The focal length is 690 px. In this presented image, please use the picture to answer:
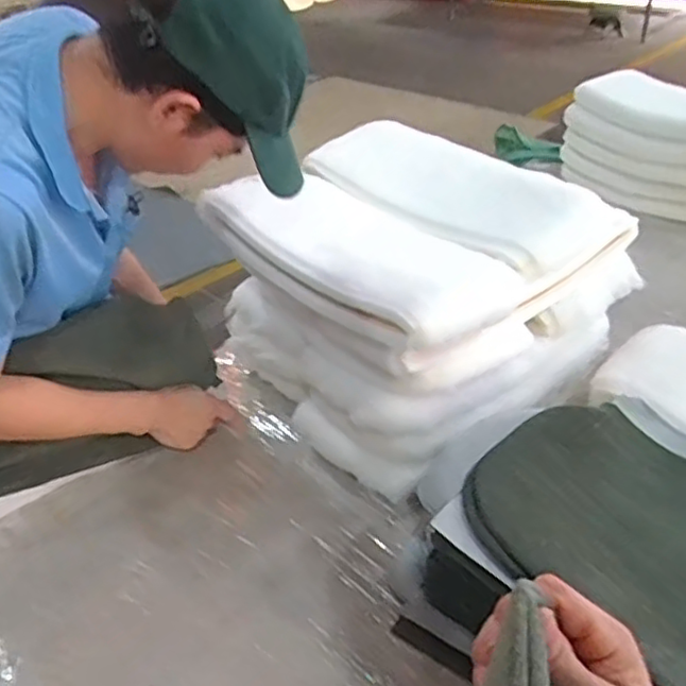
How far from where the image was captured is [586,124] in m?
1.605

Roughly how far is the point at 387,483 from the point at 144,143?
0.515 metres

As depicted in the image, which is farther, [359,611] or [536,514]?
[359,611]

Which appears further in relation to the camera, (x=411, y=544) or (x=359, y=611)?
(x=411, y=544)

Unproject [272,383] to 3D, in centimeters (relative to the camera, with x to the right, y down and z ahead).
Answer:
(-11.5, 6.7, 113.0)

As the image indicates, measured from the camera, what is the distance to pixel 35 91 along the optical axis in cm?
68.2

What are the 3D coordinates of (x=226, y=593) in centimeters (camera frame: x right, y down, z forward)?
(-14.2, 30.5, 84.6)

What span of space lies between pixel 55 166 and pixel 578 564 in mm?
661

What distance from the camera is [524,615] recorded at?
0.324m

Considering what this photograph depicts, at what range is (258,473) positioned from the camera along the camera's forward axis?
1.015 metres

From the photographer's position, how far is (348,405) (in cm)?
92.1

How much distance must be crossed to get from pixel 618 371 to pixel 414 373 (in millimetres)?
320

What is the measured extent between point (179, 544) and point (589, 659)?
64.2 cm

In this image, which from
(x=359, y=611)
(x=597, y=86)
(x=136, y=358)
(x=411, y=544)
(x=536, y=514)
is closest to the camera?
(x=536, y=514)

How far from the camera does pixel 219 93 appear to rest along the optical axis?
69.2 centimetres

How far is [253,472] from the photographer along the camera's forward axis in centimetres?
101.7

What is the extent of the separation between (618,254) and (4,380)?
82.4 cm

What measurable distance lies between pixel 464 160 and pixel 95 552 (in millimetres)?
773

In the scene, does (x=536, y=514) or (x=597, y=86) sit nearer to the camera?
(x=536, y=514)

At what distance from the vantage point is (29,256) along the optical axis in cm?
69.3

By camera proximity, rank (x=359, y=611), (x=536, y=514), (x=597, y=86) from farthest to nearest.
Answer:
(x=597, y=86), (x=359, y=611), (x=536, y=514)

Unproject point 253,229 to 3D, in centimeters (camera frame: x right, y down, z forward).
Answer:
(-12.0, -15.1, 92.8)

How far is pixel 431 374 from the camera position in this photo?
2.659 feet
